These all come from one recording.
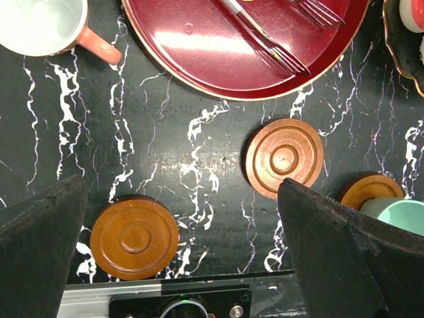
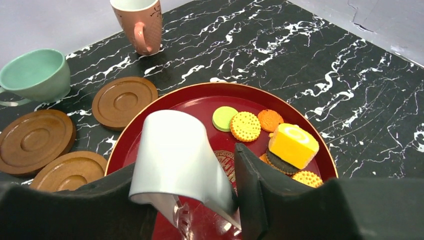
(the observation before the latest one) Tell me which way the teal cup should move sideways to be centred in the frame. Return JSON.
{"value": "left"}
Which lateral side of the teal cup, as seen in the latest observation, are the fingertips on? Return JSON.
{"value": "right"}
